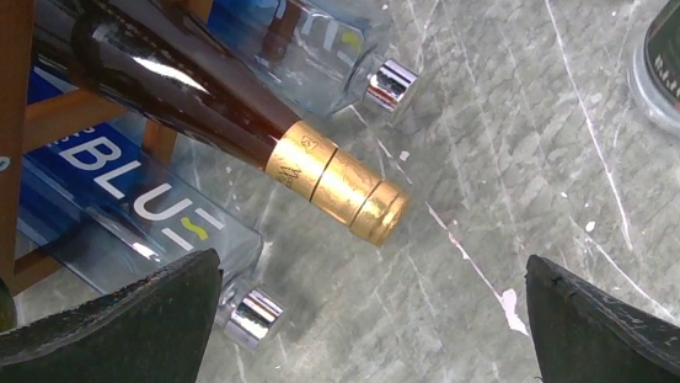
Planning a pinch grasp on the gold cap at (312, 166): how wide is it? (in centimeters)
Approx. 2.7 centimeters.

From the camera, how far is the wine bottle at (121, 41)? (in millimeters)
Approx. 233 millimeters.

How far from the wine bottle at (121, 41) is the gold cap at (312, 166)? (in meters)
Approx. 0.102 meters.

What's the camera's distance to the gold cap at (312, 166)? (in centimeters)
Approx. 23.4 centimeters.

